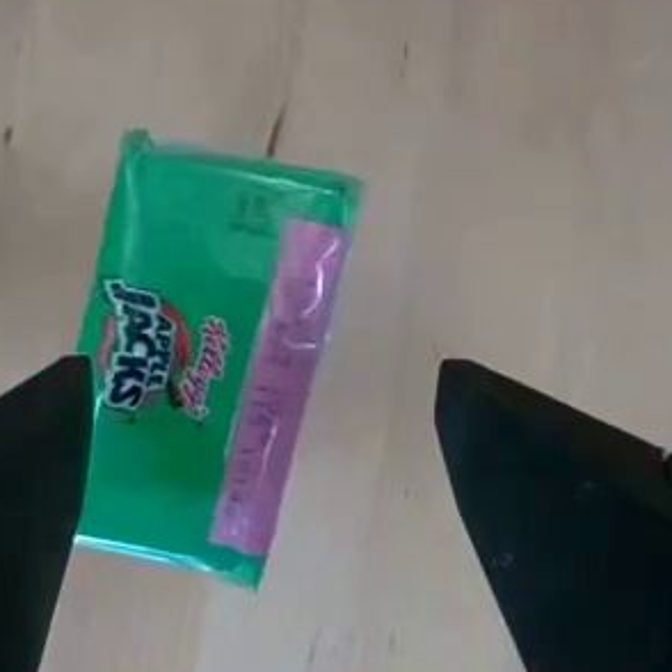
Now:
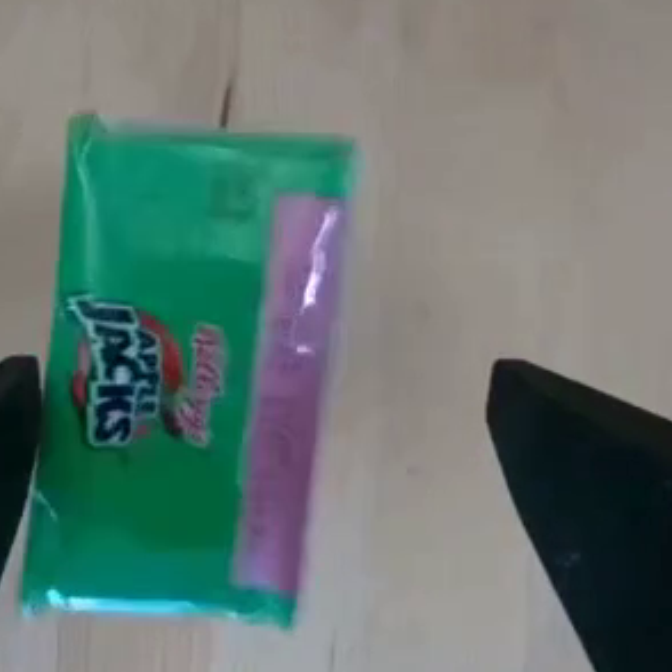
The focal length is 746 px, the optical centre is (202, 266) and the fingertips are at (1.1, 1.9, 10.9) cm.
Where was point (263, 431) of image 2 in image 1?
[252, 412]
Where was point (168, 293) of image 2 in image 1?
[188, 287]
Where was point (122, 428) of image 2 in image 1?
[133, 394]
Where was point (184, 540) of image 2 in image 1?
[173, 497]
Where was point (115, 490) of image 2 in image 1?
[122, 446]
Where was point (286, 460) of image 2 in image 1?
[269, 440]
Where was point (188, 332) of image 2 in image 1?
[199, 322]
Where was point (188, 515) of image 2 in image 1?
[179, 475]
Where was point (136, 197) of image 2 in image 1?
[171, 205]
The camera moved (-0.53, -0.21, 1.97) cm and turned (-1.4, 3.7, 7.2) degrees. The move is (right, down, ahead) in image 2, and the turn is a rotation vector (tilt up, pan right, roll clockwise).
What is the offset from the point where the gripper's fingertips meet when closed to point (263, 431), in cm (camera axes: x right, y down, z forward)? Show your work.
In image 1: (252, 412)
Lens distortion: small
With the camera's turn undone = (252, 412) rotated by (1.4, -3.7, -7.2) degrees = (220, 388)
Parallax in x = 220 - 263 = -43 px
Pixels from centre = 220 - 202 = 18 px
Depth = (focal length × move right - pixels from centre × move ahead) / parallax = (746 × (-0.53) - 18 × 1.97) / (-43) = (-395.38 - 35.46) / (-43) = -430.84 / (-43) = 10.0 cm
Right of the camera = (x - centre x) × depth / focal length = (263 - 202) × 10.0 / 746 = 0.8 cm
Down from the camera = (y - centre y) × depth / focal length = (431 - 266) × 10.0 / 746 = 2.2 cm
Offset = (right, down, depth) - fingertips = (0.8, 2.2, 10.0) - (1.1, 1.9, 10.9) = (-0.3, 0.3, -0.9) cm
Between the fingers? yes
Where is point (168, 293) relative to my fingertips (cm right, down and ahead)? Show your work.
In image 1: (188, 287)
Lens distortion: small
With the camera's turn undone = (188, 287) rotated by (1.4, -3.7, -7.2) degrees = (141, 273)
Parallax in x = 141 - 168 = -27 px
Pixels from centre = 141 - 202 = -61 px
Depth = (focal length × move right - pixels from centre × move ahead) / parallax = (746 × (-0.53) - (-61) × 1.97) / (-27) = (-395.38 - (-120.17)) / (-27) = -275.21 / (-27) = 10.2 cm
Right of the camera = (x - centre x) × depth / focal length = (168 - 202) × 10.2 / 746 = -0.5 cm
Down from the camera = (y - centre y) × depth / focal length = (293 - 266) × 10.2 / 746 = 0.4 cm
Offset = (right, down, depth) - fingertips = (-0.5, 0.4, 10.2) - (1.1, 1.9, 10.9) = (-1.6, -1.5, -0.7) cm
Between the fingers? maybe
